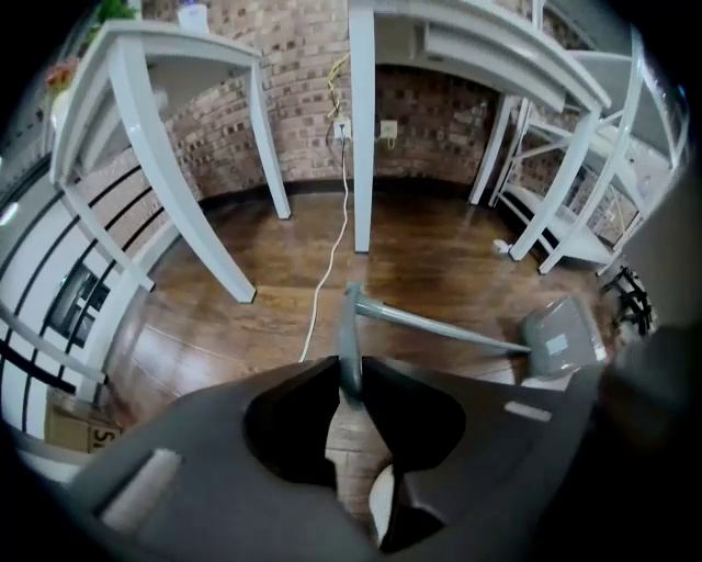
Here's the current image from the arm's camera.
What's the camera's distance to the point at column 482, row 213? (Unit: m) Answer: approx. 0.814 m
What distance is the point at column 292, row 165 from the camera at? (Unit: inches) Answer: approx. 32.4 in
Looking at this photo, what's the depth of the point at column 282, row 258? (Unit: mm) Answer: approx. 614 mm
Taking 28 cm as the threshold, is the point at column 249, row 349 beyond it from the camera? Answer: yes
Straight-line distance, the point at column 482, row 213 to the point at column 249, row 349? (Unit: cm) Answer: approx. 129.9 cm
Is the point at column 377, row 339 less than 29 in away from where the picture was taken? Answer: yes
